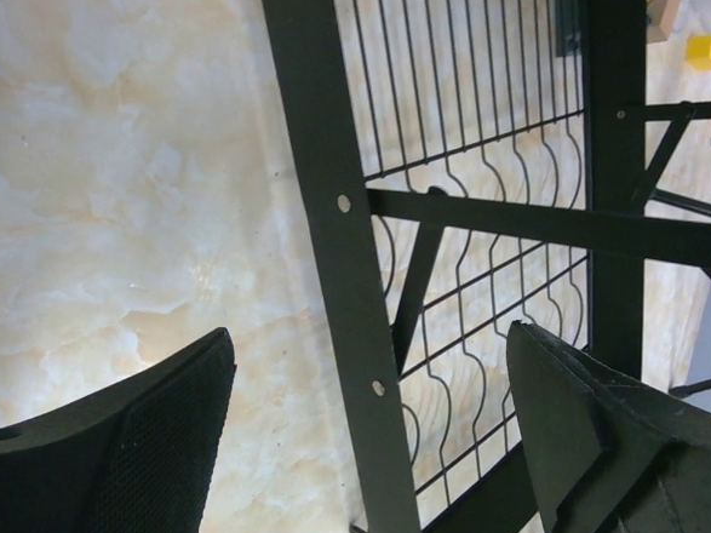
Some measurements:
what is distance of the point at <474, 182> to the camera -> 37.6 centimetres.
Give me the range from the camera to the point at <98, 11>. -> 21.4 centimetres.
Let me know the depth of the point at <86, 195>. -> 22.2 centimetres.
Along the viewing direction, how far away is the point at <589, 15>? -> 38.2 centimetres.
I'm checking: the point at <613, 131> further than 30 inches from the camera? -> No.
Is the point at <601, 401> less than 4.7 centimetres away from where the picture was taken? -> No.
